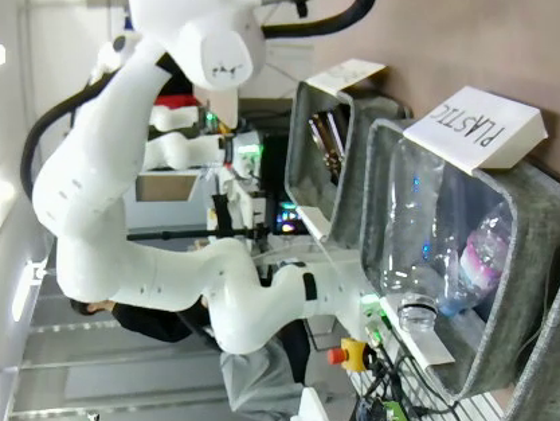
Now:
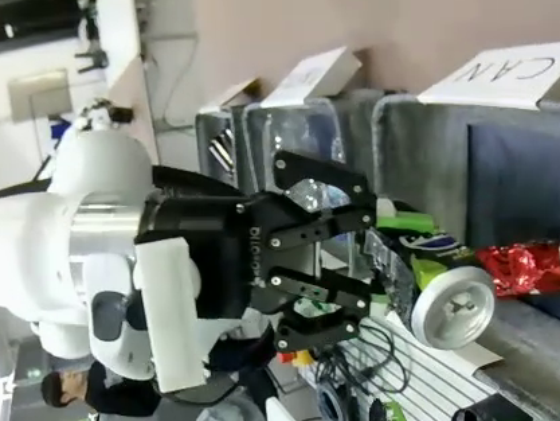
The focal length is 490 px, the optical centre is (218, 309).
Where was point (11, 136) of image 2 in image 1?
[82, 22]
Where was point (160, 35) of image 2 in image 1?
out of view
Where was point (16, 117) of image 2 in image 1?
[91, 2]
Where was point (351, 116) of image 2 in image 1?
[533, 225]
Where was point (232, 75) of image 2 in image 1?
[354, 45]
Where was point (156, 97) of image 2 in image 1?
hidden
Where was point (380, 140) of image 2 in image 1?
out of view
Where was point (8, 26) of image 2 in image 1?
out of view
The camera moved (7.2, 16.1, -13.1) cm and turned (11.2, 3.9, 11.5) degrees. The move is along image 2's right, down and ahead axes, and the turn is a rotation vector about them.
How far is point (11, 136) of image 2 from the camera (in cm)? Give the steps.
Match in image 1: (82, 22)
Lens distortion: too large to triangulate
Depth by eye ≈ 475.9 cm
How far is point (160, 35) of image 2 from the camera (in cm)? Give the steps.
Match in image 1: out of view, so can't triangulate
Depth by eye ≈ 214.2 cm
